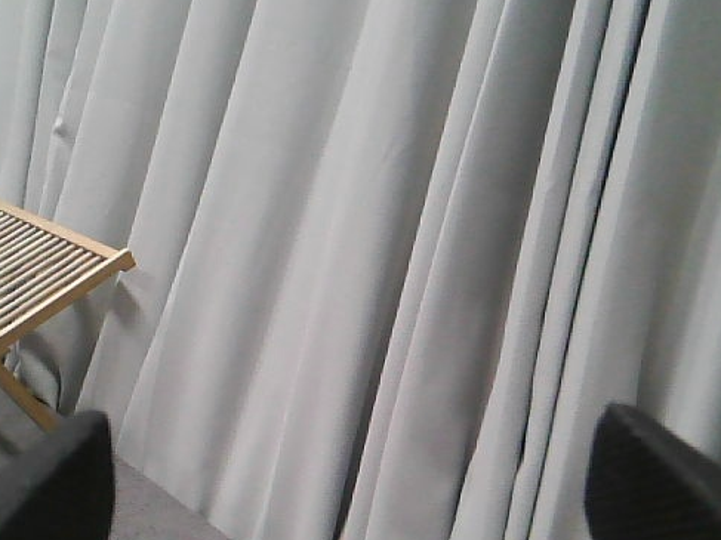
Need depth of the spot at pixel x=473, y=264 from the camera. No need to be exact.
About 0.69 metres
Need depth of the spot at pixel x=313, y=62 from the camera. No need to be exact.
About 0.84 metres
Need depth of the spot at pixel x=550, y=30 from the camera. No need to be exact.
About 0.67 metres
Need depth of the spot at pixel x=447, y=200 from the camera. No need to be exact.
About 0.69 metres
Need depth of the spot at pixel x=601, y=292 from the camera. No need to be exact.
About 0.59 metres
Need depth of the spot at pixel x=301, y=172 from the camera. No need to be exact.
About 0.87 metres
